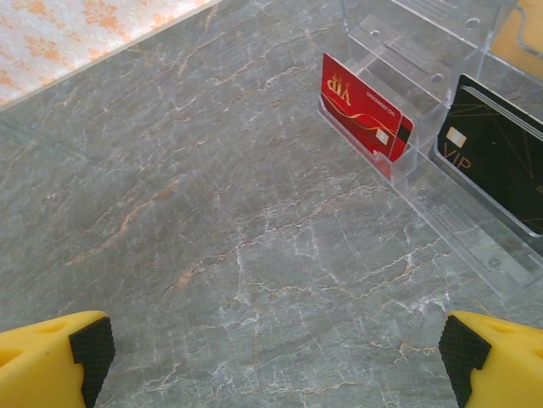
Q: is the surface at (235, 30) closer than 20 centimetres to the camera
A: no
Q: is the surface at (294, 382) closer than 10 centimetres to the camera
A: no
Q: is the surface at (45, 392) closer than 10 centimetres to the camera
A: yes
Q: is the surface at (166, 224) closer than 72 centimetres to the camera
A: yes
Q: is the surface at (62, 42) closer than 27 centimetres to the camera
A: no
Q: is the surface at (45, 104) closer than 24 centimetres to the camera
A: no
